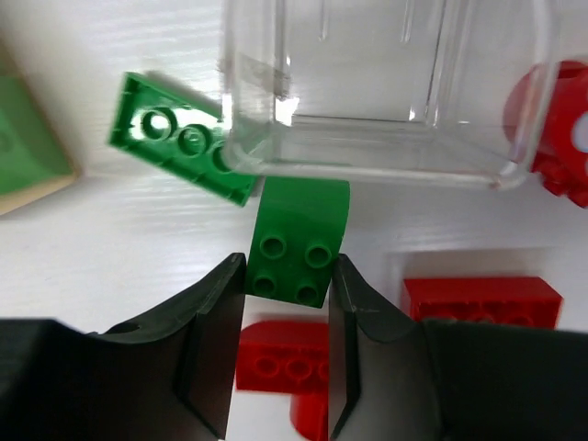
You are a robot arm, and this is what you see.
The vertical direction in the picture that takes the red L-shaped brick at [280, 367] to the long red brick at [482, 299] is up.
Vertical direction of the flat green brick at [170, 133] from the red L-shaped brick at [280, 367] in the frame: up
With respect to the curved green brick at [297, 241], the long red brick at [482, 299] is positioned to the right in the frame.
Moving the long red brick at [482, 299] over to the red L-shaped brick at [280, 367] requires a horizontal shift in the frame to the left.
